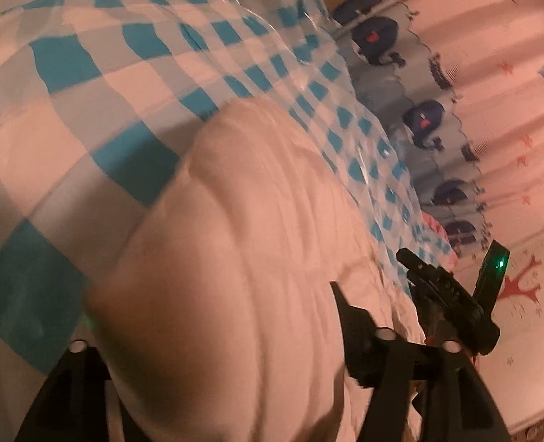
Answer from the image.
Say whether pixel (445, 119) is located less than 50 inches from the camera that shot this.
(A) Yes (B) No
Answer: (A)
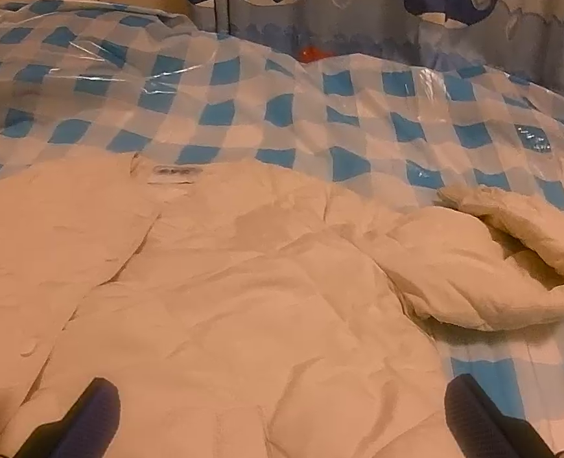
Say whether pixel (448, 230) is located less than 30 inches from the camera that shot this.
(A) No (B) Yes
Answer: (B)
